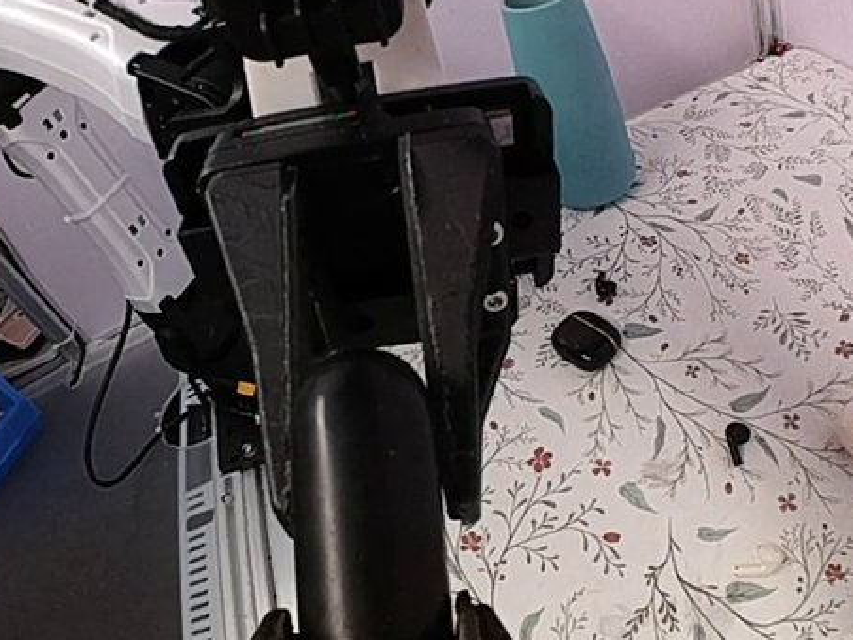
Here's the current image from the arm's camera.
Looking at this photo's reflection in a mirror, which side of the picture is the white earbud at (x=772, y=557) on, right or left? -> left
If the photo were flipped horizontally, which side would the white earbud at (x=772, y=557) be on, left or right? -> left
